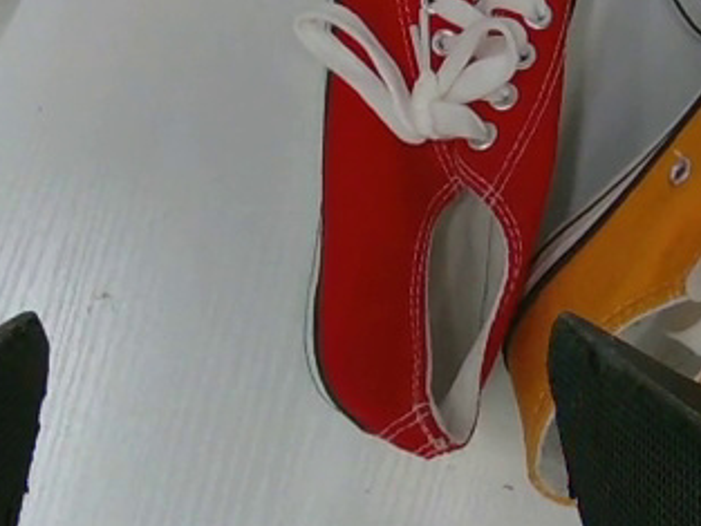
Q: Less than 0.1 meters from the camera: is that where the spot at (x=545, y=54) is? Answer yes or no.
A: no
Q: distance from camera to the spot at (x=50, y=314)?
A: 321 millimeters
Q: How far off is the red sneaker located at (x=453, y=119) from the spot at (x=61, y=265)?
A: 155 millimeters
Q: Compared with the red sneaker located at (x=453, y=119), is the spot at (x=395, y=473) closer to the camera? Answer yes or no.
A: no
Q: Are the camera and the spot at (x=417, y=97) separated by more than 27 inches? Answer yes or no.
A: no
